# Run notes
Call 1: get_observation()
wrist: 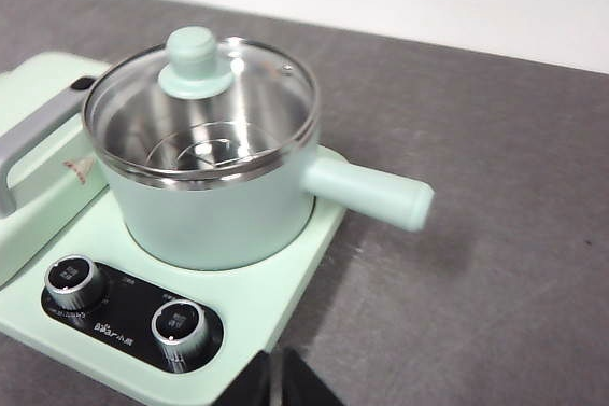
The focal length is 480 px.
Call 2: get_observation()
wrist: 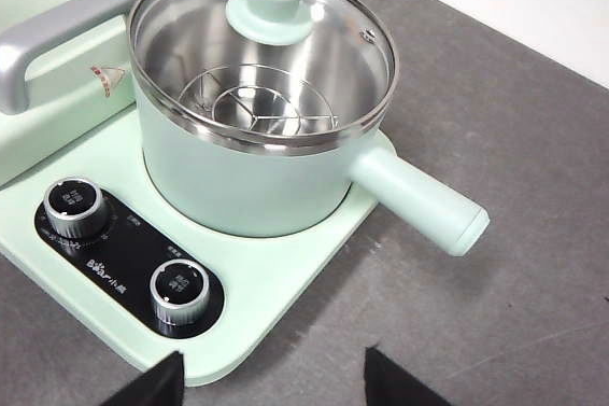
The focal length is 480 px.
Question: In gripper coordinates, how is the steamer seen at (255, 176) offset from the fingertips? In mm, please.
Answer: Left: 10 mm, up: 14 mm and forward: 157 mm

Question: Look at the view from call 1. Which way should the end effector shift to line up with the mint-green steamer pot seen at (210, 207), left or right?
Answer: Left

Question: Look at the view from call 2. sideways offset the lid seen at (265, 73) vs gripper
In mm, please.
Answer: Left: 6 mm

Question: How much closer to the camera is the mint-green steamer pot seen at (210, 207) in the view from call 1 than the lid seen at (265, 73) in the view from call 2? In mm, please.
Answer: 50 mm

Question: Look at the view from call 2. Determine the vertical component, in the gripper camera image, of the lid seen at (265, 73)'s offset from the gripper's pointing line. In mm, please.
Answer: Up: 63 mm

